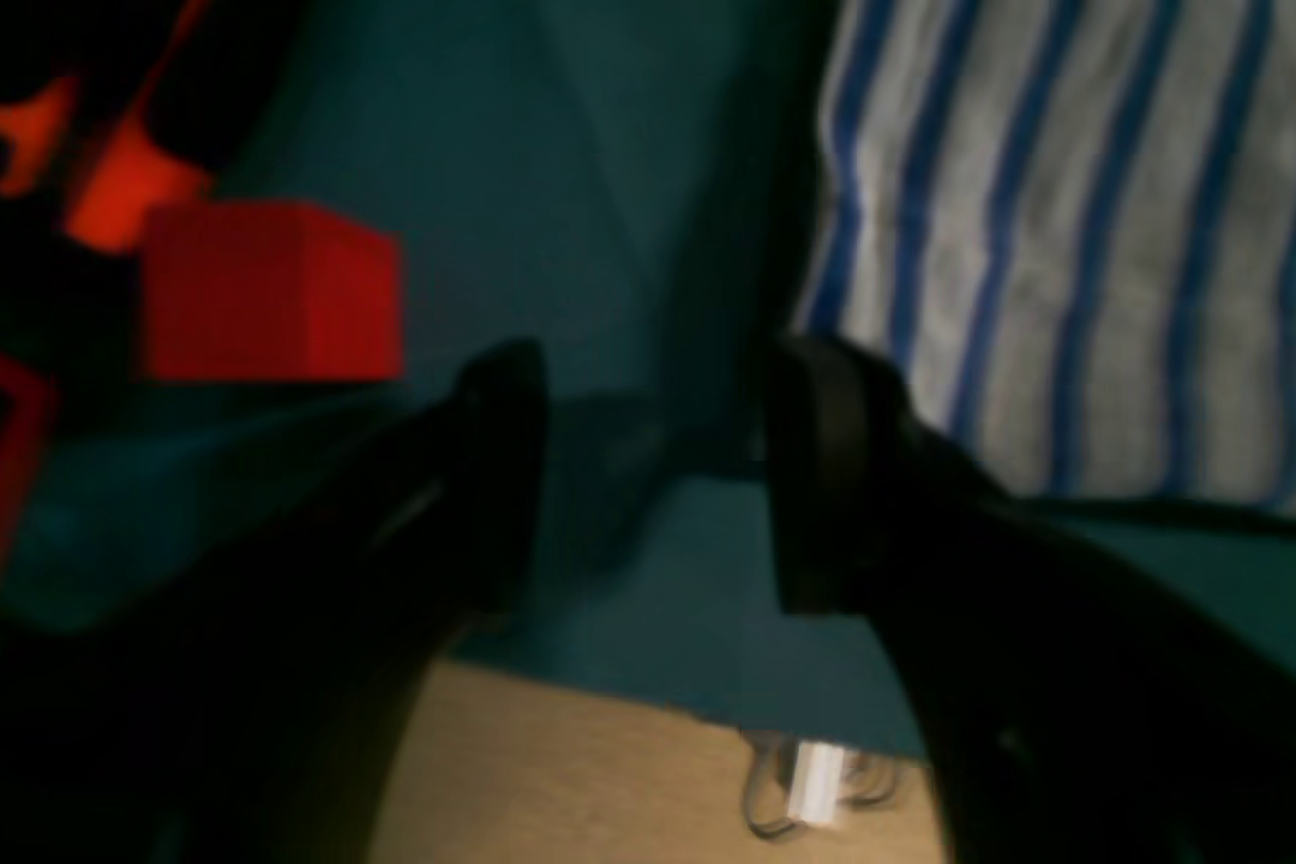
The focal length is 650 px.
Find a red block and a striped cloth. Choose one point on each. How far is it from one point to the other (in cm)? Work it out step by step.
Red block: at (267, 274), depth: about 11.2 cm
Striped cloth: at (1126, 250), depth: about 12.3 cm
Gap in the image plane: about 15.6 cm
Depth gap = 12.3 - 11.2 = 1.1 cm
Distance = sqrt(gap in the image plane^2 + depth gap^2) = sqrt(15.6^2 + 1.1^2) = 15.6 cm
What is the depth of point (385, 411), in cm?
14.3
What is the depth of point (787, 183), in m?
0.131
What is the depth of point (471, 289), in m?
0.139
